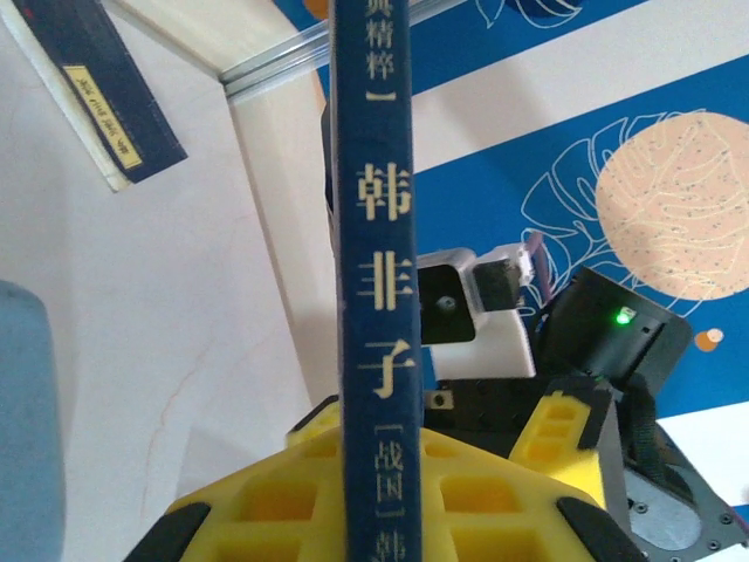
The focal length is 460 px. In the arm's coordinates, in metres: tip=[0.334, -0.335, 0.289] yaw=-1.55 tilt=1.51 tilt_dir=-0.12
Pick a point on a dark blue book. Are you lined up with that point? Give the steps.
Dark blue book: at (370, 53)
Where the gripper would land if lowered vertically: left of the image
Error right in the image ~ -0.068 m (measured in the arm's xy plane; from this camera angle, the point appears right of the landing spot)
Error up in the image ~ 0.004 m
Image right, in the arm's axes = (cos(yaw), sin(yaw)) = (cos(-1.55), sin(-1.55)) = (0.021, -1.000)
Image up, in the arm's axes = (-sin(yaw), cos(yaw)) = (1.000, 0.021)
Move = error right * image right + error up * image up = -0.068 * (0.021, -1.000) + 0.004 * (1.000, 0.021) = (0.003, 0.068) m
Target = tip + move = (0.334, -0.335) + (0.003, 0.068) = (0.337, -0.267) m
Distance to move = sqrt(0.003**2 + 0.068**2) = 0.068 m
Lined up (within 0.02 m)? 0.068 >= 0.02, so no
